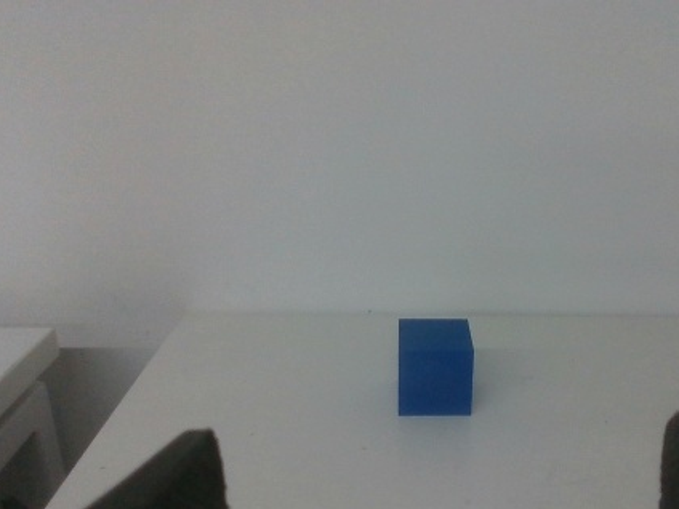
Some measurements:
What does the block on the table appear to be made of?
Possibly painted wood or plastic

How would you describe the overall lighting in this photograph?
Rather dim and slightly grainy

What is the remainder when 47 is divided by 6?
Five

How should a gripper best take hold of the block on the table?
Grasp it gently by two opposite sides

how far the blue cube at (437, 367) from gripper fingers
around 36.0 cm

